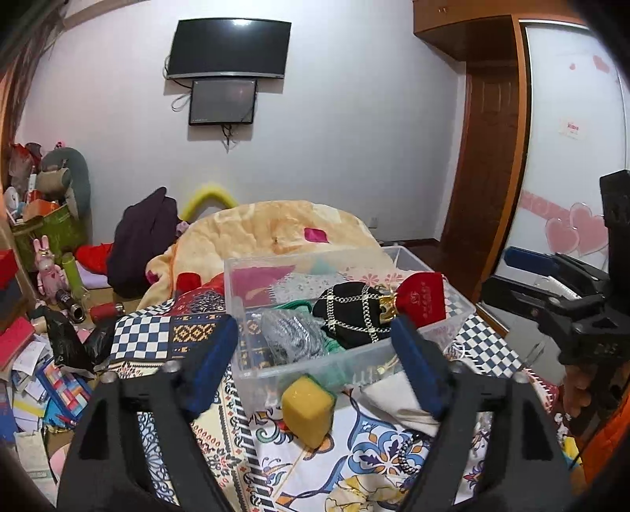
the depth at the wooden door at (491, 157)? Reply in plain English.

The depth is 60.7 inches.

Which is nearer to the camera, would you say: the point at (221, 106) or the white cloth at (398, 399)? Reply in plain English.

Going with the white cloth at (398, 399).

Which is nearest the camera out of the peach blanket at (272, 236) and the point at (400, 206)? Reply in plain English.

It looks like the peach blanket at (272, 236) is nearer.

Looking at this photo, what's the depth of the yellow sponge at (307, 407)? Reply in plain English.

5.5 inches or so.

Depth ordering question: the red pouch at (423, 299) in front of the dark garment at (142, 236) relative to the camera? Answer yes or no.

yes

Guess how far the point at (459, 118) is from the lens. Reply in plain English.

The camera is 70.1 inches from the point at (459, 118).

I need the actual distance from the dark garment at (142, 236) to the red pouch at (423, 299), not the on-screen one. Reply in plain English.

About 31.6 inches.

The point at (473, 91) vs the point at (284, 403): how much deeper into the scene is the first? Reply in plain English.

54.6 inches.

